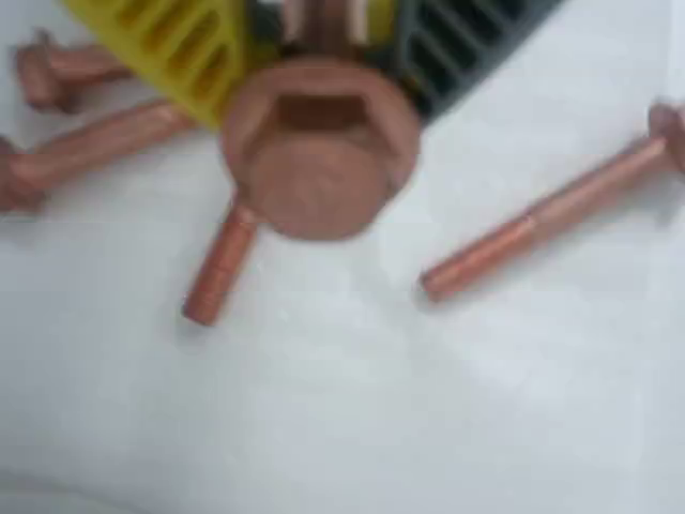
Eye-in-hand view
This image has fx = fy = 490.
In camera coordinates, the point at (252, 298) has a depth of 0.245 m.
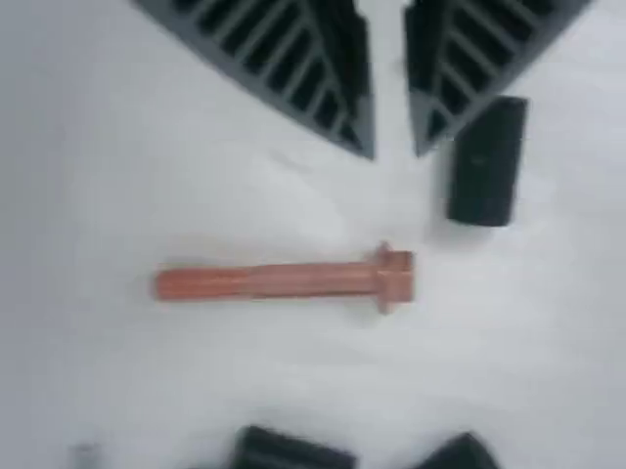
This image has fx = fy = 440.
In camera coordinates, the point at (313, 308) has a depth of 0.253 m.
